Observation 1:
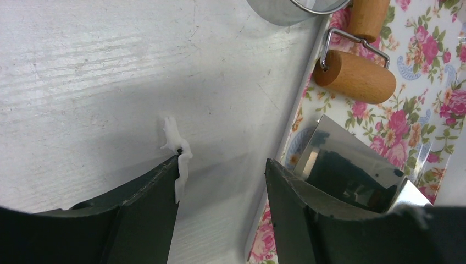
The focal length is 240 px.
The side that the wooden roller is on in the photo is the right.
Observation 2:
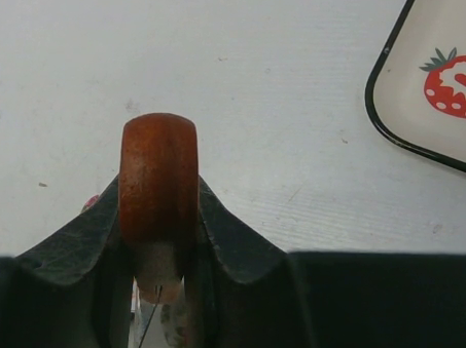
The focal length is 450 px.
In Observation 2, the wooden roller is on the left.
